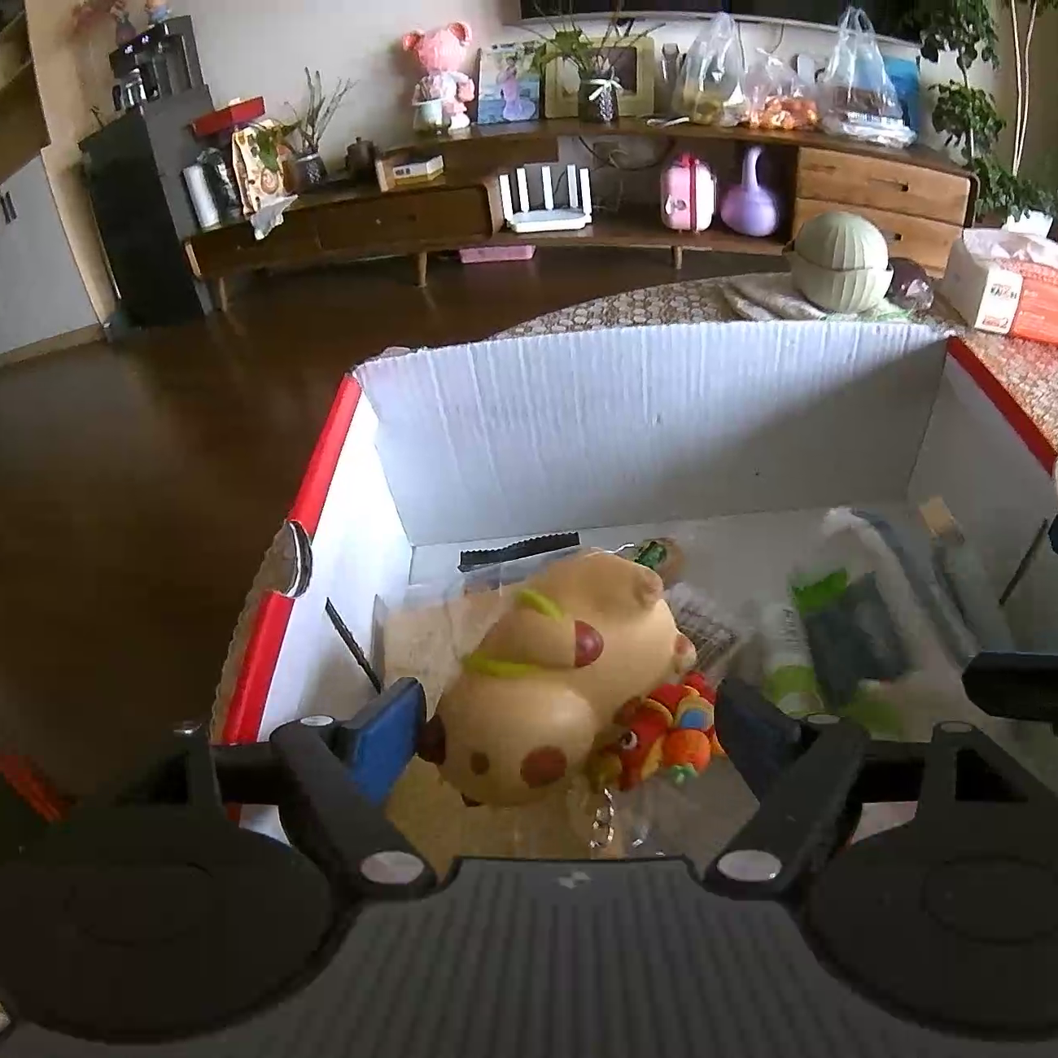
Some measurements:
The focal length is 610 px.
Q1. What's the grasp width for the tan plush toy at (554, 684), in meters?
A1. 0.037 m

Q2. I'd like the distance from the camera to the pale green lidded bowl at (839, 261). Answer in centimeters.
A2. 41.5 cm

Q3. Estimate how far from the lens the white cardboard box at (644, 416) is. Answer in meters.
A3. 0.265 m

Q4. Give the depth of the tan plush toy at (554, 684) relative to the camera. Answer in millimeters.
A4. 135 mm

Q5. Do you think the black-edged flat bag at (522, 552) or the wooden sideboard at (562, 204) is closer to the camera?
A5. the black-edged flat bag

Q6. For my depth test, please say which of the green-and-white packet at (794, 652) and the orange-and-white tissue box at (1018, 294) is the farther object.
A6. the orange-and-white tissue box

